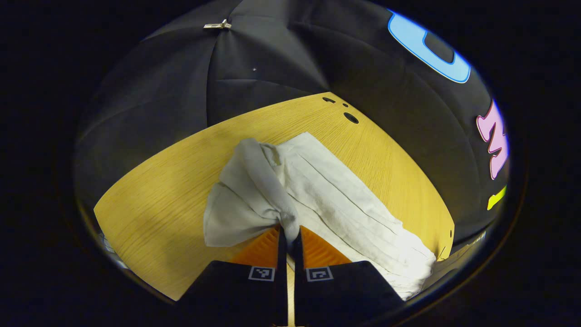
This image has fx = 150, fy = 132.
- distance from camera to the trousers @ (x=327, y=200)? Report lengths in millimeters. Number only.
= 155
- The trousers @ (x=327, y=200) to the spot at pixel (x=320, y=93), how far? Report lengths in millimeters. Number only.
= 427
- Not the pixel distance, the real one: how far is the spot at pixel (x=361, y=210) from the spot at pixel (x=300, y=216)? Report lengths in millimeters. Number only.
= 83
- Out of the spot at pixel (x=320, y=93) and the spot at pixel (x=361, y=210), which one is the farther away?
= spot at pixel (x=320, y=93)
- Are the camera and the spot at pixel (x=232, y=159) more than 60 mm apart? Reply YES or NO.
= YES.
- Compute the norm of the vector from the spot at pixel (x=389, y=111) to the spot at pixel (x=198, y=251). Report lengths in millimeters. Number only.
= 586
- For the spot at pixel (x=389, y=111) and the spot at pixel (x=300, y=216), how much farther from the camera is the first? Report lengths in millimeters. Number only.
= 235
